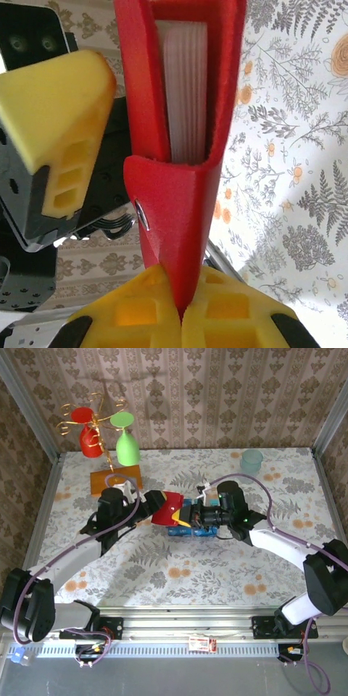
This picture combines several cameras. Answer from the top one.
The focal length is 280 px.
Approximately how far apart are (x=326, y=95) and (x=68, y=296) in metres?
0.723

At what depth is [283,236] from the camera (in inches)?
13.83

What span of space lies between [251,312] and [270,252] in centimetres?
34.1

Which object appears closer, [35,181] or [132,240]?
[35,181]

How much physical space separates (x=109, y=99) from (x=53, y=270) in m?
0.199

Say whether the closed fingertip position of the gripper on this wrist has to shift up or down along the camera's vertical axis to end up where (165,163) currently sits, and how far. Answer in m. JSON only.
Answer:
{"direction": "up", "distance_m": 0.038}

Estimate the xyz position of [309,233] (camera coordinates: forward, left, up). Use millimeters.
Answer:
(311, -150, -66)

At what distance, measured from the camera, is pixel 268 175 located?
1.245 ft

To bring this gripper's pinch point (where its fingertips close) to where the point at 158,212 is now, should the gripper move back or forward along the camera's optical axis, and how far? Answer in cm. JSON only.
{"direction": "back", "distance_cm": 1.9}

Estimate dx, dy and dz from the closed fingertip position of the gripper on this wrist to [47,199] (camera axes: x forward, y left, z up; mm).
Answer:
(4, 46, 27)

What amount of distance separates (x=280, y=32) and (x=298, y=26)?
0.031 m

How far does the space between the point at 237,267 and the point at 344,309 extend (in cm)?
20.0

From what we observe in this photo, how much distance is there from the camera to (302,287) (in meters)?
0.321

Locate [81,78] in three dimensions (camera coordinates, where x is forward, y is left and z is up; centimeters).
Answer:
(8.4, 2.8, 2.8)

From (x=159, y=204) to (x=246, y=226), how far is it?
383mm

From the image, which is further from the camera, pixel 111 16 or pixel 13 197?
pixel 111 16

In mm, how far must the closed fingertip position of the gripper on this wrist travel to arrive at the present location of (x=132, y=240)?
677

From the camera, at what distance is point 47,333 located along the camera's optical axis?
0.397m

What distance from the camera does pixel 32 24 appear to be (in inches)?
6.23

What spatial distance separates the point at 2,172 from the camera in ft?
0.316

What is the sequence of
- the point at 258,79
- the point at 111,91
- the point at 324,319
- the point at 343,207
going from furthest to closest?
the point at 258,79 → the point at 324,319 → the point at 343,207 → the point at 111,91

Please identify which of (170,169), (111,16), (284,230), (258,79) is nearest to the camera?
(170,169)

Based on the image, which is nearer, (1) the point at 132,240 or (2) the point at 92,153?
(2) the point at 92,153

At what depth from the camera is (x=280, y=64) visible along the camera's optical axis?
354 mm

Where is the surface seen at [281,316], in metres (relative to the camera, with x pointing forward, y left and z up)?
(0.061, -0.023, -0.031)

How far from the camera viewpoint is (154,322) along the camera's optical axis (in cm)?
6.1

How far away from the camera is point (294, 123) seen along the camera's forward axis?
0.331 m
